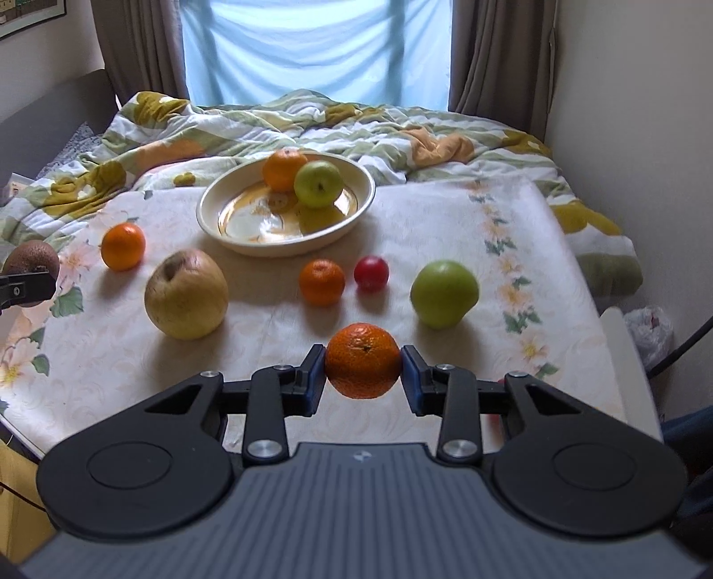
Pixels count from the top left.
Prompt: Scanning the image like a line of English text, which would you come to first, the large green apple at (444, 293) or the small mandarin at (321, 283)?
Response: The small mandarin

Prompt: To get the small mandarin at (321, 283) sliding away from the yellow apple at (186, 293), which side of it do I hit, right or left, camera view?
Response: Left

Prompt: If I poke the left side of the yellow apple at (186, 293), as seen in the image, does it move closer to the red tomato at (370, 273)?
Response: Yes

